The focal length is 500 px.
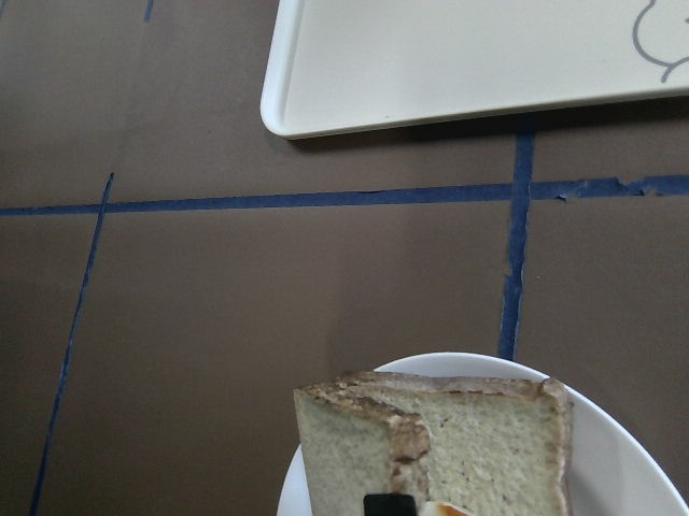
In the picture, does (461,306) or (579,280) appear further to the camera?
(461,306)

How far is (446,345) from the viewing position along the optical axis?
28.1cm

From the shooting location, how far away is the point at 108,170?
51.3 centimetres

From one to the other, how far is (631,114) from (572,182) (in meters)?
0.044

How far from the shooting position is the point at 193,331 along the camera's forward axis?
39.2 centimetres

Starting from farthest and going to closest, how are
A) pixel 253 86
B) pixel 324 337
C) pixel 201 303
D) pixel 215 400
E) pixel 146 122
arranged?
1. pixel 146 122
2. pixel 253 86
3. pixel 201 303
4. pixel 215 400
5. pixel 324 337

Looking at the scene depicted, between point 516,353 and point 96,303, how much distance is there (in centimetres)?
38.6

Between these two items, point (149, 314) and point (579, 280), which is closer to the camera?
point (579, 280)

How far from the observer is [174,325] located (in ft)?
1.329

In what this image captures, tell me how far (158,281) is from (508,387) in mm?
316

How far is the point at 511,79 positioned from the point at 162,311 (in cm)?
31.9

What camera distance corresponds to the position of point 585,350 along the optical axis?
24.4 cm

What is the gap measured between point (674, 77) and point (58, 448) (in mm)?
537

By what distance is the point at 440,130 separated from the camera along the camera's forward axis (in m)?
0.315

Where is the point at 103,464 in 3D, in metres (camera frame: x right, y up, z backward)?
(-0.200, -0.173, -0.410)

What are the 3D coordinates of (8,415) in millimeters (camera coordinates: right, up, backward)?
(-344, -163, -505)

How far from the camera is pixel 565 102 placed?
10.48 inches

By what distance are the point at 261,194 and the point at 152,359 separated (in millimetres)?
164

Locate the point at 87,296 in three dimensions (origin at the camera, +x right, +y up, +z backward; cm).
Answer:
(-24.9, -3.8, -48.0)

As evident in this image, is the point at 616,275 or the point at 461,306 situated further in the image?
the point at 461,306

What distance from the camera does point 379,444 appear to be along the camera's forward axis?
0.547 ft

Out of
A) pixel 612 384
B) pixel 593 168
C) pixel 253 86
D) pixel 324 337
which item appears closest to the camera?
pixel 612 384

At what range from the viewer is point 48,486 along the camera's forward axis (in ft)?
1.452
